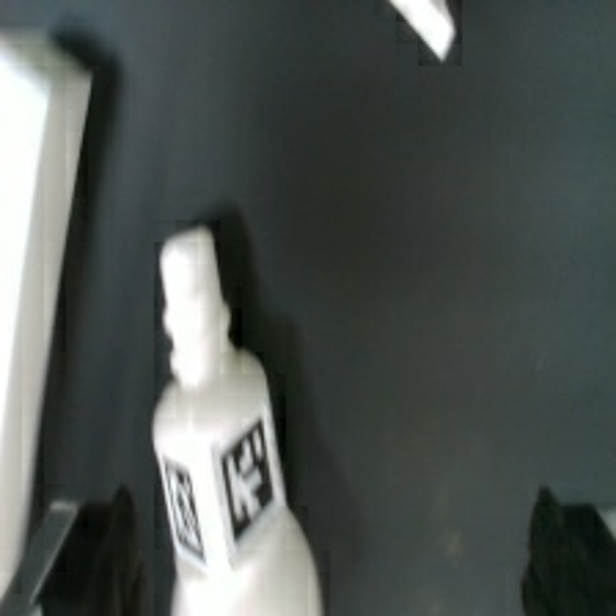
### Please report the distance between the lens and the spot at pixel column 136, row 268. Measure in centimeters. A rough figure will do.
19cm

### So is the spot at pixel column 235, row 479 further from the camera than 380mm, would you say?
no

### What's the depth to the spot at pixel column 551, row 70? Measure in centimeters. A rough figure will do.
17cm

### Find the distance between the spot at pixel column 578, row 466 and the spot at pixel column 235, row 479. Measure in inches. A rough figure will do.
6in

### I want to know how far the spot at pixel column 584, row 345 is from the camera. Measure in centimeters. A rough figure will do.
19cm

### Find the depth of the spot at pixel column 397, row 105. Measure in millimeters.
174mm

